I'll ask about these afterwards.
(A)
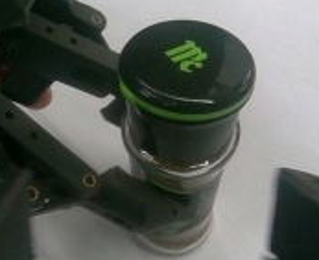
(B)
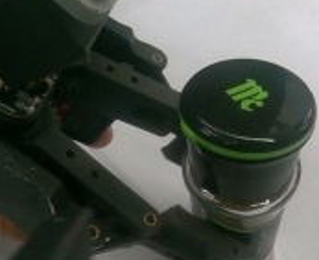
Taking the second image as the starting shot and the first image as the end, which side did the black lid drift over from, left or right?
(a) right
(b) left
(a)
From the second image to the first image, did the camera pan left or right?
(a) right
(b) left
(a)
